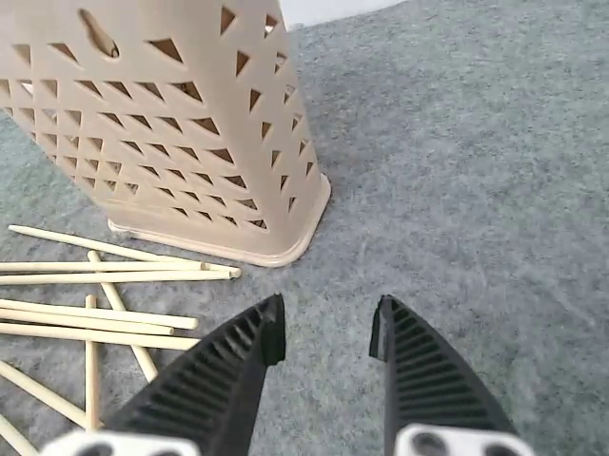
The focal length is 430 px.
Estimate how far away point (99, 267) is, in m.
0.251
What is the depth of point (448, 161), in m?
0.250
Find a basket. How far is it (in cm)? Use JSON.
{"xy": [191, 124], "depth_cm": 16.4}
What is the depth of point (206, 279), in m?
0.233
